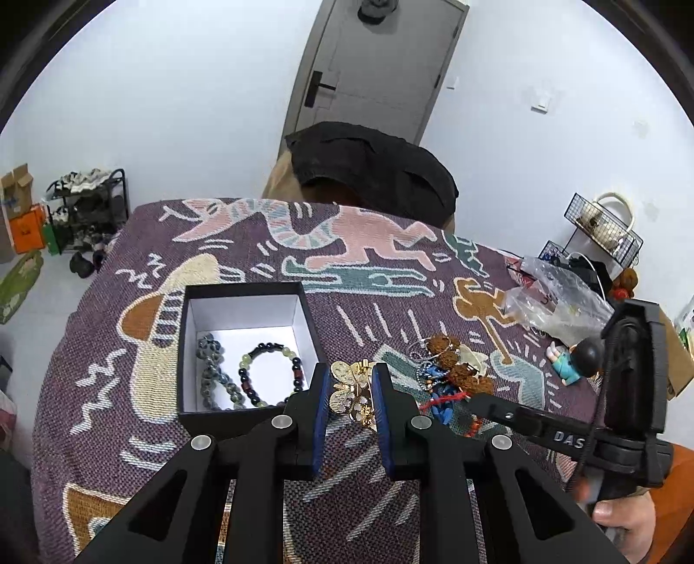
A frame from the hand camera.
Work out how far the spot at 463,424 is from the camera's viewpoint. Round it. Answer in a sentence.

That's 0.23 m.

Work out how far the spot at 520,388 is from the camera's viewpoint. Round it. Answer in a sentence.

That's 0.29 m.

Work out how far the spot at 414,377 is from the camera's viewpoint. Round it. Answer in a sentence.

That's 0.26 m.

Work out how far the spot at 325,304 is from the camera's viewpoint. Round it. Answer in a sentence.

That's 0.31 m.

Work out how far the spot at 522,298 is from the camera's viewpoint. Round it. Answer in a sentence.

That's 0.41 m.

Work out how far the spot at 415,315 is from the camera's viewpoint. Round it. Answer in a sentence.

That's 0.34 m.

Depth of the spot at 467,373 from the viewer? Round it. Tell me briefly.

Looks like 0.24 m.

Estimate, in the real 3D scene, the distance from the spot at 467,373 to the spot at 325,304. Round it. Tell me briefly.

approx 0.17 m

